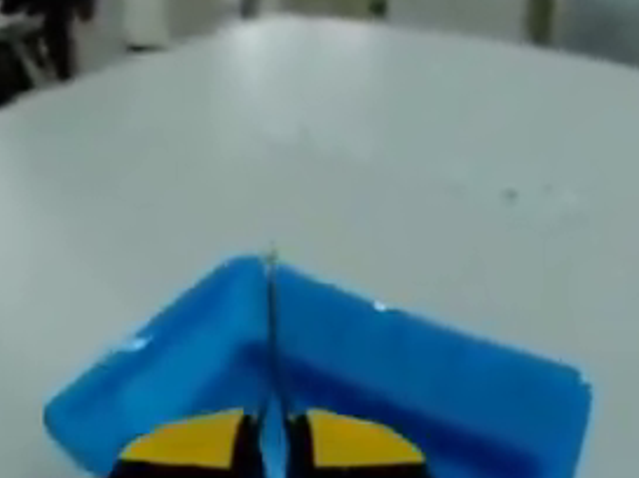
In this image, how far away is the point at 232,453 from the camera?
8.7cm

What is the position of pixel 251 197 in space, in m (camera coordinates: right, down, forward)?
(-0.054, -0.032, 0.392)

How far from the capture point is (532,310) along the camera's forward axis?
0.28 m

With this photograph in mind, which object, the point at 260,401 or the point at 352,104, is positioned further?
the point at 352,104

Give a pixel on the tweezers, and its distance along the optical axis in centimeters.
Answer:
[268, 322], 24.1 centimeters

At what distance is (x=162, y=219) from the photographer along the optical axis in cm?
36.9

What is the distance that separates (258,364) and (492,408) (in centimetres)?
11.6

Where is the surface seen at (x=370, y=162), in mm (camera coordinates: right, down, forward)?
(46, -67, 438)

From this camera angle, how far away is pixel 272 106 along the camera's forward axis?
0.56m

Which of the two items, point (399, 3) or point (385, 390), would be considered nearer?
point (385, 390)

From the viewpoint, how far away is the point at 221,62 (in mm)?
740

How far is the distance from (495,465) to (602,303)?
0.14 metres

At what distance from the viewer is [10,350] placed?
0.25 m

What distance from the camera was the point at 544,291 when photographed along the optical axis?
289 millimetres

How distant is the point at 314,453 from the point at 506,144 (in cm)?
44.0

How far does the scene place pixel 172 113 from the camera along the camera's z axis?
1.817 feet

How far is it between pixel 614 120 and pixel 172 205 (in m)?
0.51
